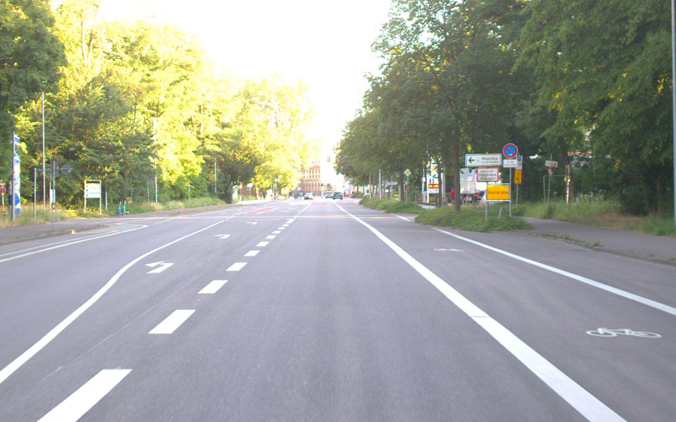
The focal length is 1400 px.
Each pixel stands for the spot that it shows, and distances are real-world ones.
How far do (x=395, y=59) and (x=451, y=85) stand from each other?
4426mm

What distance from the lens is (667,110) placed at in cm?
5126

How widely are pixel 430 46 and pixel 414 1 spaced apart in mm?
2267

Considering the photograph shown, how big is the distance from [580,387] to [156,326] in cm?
579

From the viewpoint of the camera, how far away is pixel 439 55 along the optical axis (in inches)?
2478

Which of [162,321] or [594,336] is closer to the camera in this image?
[594,336]

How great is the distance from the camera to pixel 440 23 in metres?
60.5

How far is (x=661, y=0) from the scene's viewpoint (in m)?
49.4

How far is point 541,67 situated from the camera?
6275cm

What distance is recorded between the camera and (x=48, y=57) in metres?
63.9

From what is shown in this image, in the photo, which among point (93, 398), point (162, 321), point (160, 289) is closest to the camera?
point (93, 398)

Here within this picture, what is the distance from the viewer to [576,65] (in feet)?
168

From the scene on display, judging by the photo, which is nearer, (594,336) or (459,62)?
(594,336)

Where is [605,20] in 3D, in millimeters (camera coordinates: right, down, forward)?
(9821, -6972, 51536)

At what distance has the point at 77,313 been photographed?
17.2 metres

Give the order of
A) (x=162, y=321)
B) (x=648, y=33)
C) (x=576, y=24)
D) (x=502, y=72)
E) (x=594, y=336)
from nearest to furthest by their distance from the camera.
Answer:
(x=594, y=336) < (x=162, y=321) < (x=576, y=24) < (x=648, y=33) < (x=502, y=72)

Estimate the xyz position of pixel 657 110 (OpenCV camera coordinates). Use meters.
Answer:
(11.67, -3.65, 51.13)

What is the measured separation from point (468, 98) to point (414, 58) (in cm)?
328

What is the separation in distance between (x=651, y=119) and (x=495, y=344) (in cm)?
3720

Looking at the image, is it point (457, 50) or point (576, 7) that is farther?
point (457, 50)

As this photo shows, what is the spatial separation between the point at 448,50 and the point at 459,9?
1.84m

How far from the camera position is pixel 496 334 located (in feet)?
48.0

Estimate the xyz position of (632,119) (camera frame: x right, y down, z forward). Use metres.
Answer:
(10.40, -3.22, 49.49)
